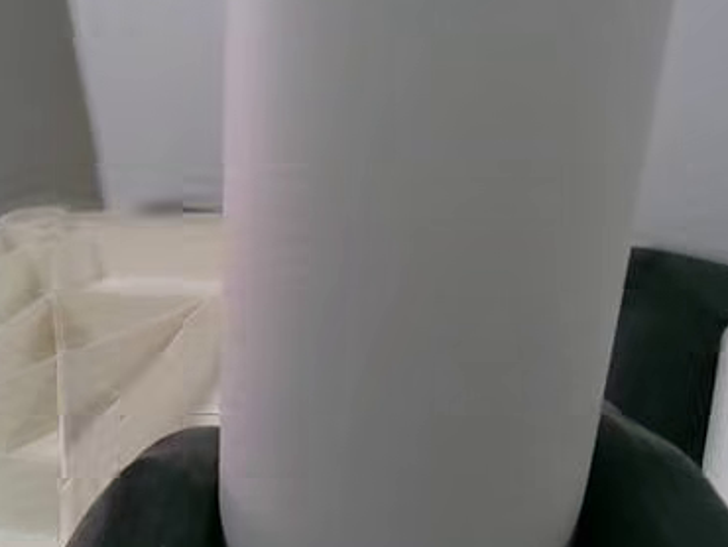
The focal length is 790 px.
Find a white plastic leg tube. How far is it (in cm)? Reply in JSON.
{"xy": [441, 79], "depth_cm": 5.5}
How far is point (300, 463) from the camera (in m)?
0.062
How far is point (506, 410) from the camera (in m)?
0.061
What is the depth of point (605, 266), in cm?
6.1
